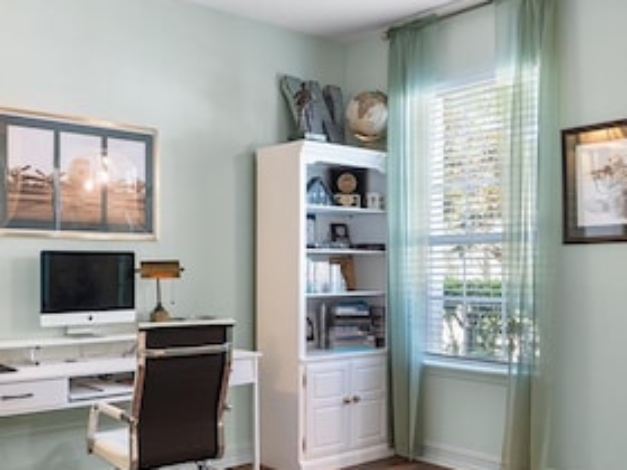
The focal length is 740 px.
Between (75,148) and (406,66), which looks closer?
(75,148)

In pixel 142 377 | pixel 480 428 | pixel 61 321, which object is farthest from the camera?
pixel 480 428

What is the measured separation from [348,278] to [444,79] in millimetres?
1466

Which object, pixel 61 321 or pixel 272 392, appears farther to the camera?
pixel 272 392

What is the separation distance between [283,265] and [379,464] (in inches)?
55.1

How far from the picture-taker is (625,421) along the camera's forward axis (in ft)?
12.4

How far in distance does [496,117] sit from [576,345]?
1431 millimetres

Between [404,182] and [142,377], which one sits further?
[404,182]

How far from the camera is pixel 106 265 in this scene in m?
3.89

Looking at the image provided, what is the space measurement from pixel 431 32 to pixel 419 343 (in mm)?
1964

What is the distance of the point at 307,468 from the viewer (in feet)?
14.2

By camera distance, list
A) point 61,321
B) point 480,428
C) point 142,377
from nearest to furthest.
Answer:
1. point 142,377
2. point 61,321
3. point 480,428

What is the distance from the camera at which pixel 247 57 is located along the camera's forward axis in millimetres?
4781

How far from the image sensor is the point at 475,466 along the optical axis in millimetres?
4405

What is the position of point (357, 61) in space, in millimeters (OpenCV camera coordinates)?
(303, -1217, 5306)

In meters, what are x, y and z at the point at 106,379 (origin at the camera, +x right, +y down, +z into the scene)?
(-1.11, 0.77, 3.86)

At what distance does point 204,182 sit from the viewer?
4519 millimetres

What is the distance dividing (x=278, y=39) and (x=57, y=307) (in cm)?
236

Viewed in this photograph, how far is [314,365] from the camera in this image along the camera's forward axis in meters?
4.45

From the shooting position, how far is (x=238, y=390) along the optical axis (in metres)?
4.59

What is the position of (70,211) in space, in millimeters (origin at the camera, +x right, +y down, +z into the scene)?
(-1307, -122, 3926)

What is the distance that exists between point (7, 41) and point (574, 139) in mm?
2999

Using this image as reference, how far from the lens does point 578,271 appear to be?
13.1 feet
